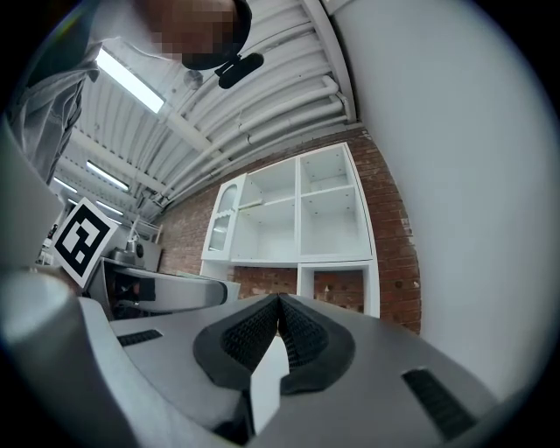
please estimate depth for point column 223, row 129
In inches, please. around 57.6 inches
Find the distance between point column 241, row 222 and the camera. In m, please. around 0.817 meters
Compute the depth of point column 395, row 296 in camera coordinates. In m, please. around 0.505 meters
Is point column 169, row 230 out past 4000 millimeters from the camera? no
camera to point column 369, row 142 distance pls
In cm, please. around 91.7 centimeters
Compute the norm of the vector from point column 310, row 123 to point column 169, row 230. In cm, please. around 290.8 centimeters
